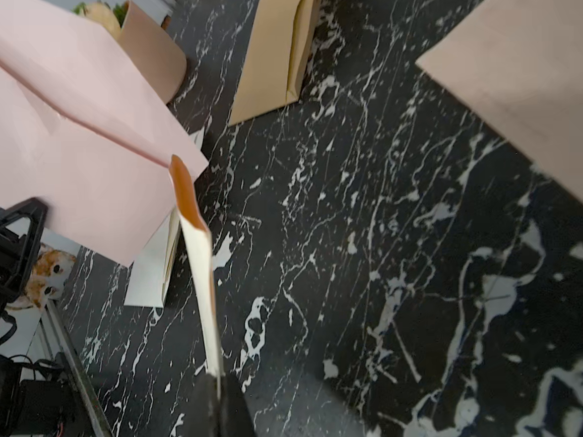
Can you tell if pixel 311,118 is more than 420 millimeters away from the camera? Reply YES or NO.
NO

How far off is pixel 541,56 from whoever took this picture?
21 centimeters

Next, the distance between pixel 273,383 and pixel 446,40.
25 centimeters

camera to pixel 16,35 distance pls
17 centimeters

